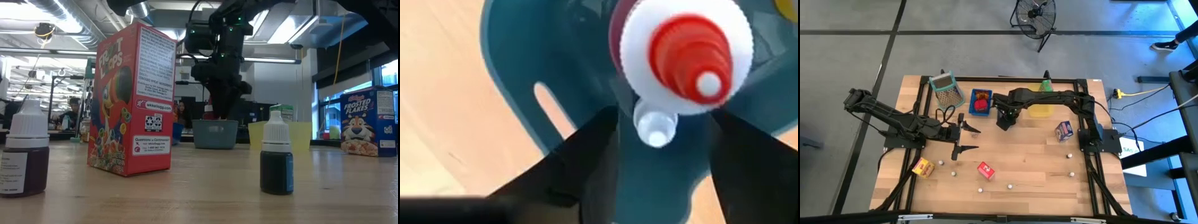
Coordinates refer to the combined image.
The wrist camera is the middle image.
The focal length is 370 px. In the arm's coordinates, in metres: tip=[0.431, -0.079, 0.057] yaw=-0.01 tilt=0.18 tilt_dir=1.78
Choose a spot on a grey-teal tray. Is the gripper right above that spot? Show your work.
Grey-teal tray: at (544, 7)
Where the gripper would land: (661, 74)
Gap right in the image: about -0.049 m
Gap up in the image: about 0.032 m
Image right, in the arm's axes = (cos(yaw), sin(yaw)) = (cos(-0.01), sin(-0.01)) = (1.000, -0.010)
Image up, in the arm's axes = (-sin(yaw), cos(yaw)) = (0.010, 1.000)
Move = gap right * image right + gap up * image up = -0.049 * (1.000, -0.010) + 0.032 * (0.010, 1.000) = (-0.049, 0.032) m
New position = tip + move = (0.431, -0.079) + (-0.049, 0.032) = (0.382, -0.047) m
Length of the move = sqrt((-0.049)^2 + 0.032^2) = 0.059 m
Lined up (within 0.02 m)? 0.059 >= 0.02, so no
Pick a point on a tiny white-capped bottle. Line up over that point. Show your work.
Tiny white-capped bottle: at (655, 128)
Where the gripper would land: (661, 74)
Gap right in the image: about -0.004 m
Gap up in the image: about -0.010 m
Image right, in the arm's axes = (cos(yaw), sin(yaw)) = (cos(-0.01), sin(-0.01)) = (1.000, -0.010)
Image up, in the arm's axes = (-sin(yaw), cos(yaw)) = (0.010, 1.000)
Move = gap right * image right + gap up * image up = -0.004 * (1.000, -0.010) + (-0.010) * (0.010, 1.000) = (-0.004, -0.010) m
New position = tip + move = (0.431, -0.079) + (-0.004, -0.010) = (0.427, -0.089) m
Length of the move = sqrt((-0.004)^2 + (-0.010)^2) = 0.011 m
Lined up before the move (within 0.02 m)? 0.011 < 0.02, so yes
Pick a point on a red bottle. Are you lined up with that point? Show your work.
Red bottle: at (685, 45)
Where the gripper would land: (661, 74)
Gap right in the image: about 0.000 m
Gap up in the image: about 0.029 m
Image right, in the arm's axes = (cos(yaw), sin(yaw)) = (cos(-0.01), sin(-0.01)) = (1.000, -0.010)
Image up, in the arm's axes = (-sin(yaw), cos(yaw)) = (0.010, 1.000)
Move = gap right * image right + gap up * image up = 0.000 * (1.000, -0.010) + 0.029 * (0.010, 1.000) = (0.000, 0.029) m
New position = tip + move = (0.431, -0.079) + (0.000, 0.029) = (0.431, -0.050) m
Length of the move = sqrt(0.000^2 + 0.029^2) = 0.029 m
Lined up (within 0.02 m)? 0.029 >= 0.02, so no
